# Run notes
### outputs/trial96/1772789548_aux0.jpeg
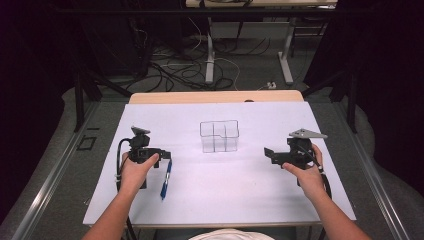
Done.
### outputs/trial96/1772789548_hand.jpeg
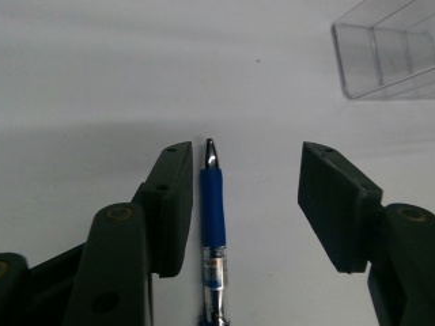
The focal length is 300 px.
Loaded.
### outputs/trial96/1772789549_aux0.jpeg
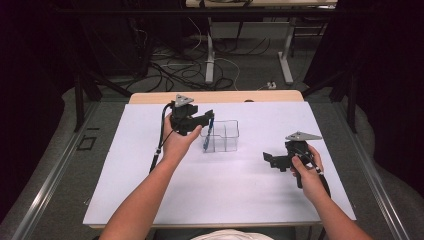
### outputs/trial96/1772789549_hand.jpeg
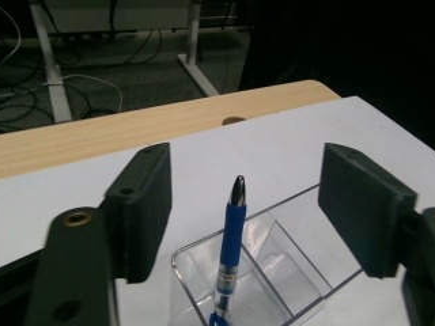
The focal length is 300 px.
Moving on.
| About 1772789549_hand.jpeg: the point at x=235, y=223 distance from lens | 6.7 inches |
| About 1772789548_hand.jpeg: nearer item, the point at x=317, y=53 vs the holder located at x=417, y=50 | the point at x=317, y=53 |
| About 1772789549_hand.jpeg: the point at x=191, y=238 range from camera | 11.2 inches |
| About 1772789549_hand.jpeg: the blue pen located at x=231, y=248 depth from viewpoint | 6.7 inches |
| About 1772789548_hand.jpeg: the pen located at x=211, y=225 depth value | 5.9 inches |
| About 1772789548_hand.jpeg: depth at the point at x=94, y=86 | 5.6 inches |
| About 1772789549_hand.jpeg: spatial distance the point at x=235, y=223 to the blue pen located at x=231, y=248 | 0.6 inches |
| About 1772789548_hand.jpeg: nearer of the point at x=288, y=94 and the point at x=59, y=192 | the point at x=59, y=192 |
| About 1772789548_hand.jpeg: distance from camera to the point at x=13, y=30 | 5.2 inches |
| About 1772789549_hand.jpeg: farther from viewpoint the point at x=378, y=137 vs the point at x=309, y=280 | the point at x=378, y=137 |
